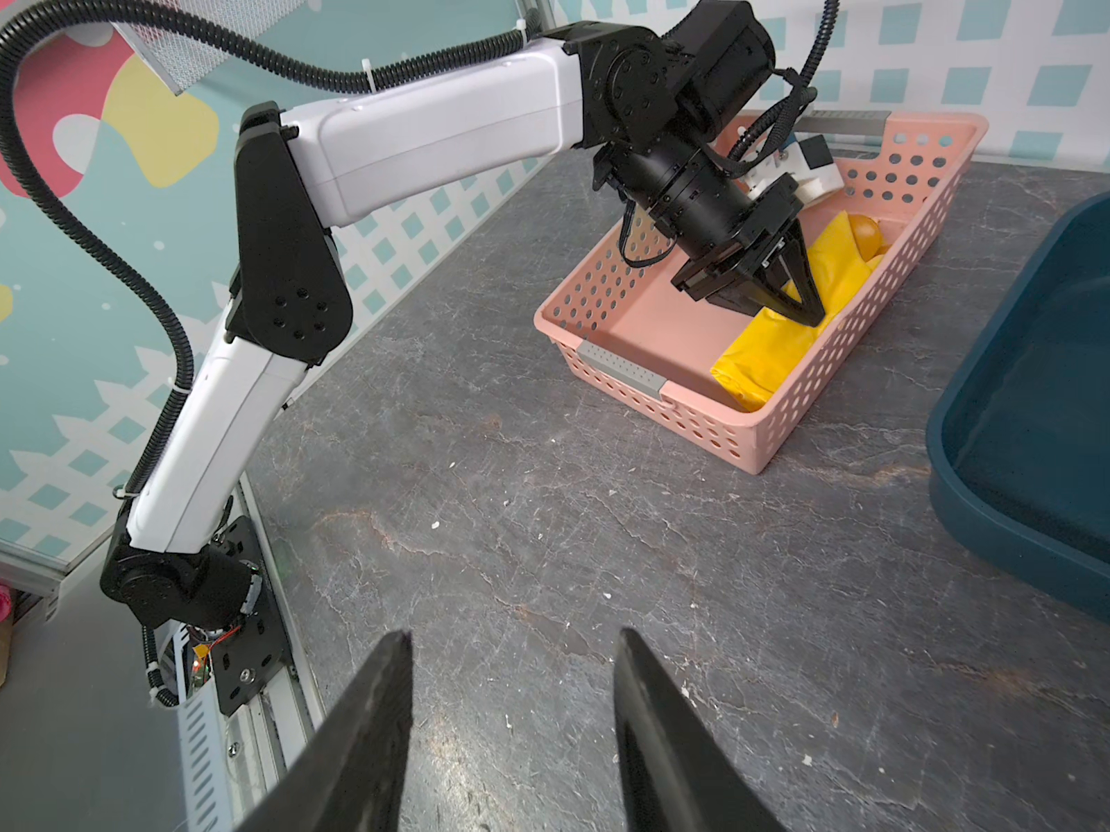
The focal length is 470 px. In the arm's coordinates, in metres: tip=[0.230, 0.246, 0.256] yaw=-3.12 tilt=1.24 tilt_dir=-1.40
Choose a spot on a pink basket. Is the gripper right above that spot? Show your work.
Pink basket: at (641, 342)
Spot straight below the gripper: (676, 780)
Gap right in the image ≈ 0.043 m, after correcting for the viewing angle (in raw pixels, the point is left of the landing spot)
Gap up in the image ≈ 0.314 m
Image right, in the arm's axes = (cos(yaw), sin(yaw)) = (cos(-3.12), sin(-3.12)) = (-1.000, -0.022)
Image up, in the arm's axes = (-sin(yaw), cos(yaw)) = (0.022, -1.000)
Move = gap right × image right + gap up × image up = 0.043 × (-1.000, -0.022) + 0.314 × (0.022, -1.000) = (-0.036, -0.315) m
Goal = tip + move = (0.230, 0.246) + (-0.036, -0.315) = (0.194, -0.069) m
Distance to move = √((-0.036)² + (-0.315)²) = 0.317 m
Lined up (within 0.02 m)? 0.317 ≥ 0.02, so no
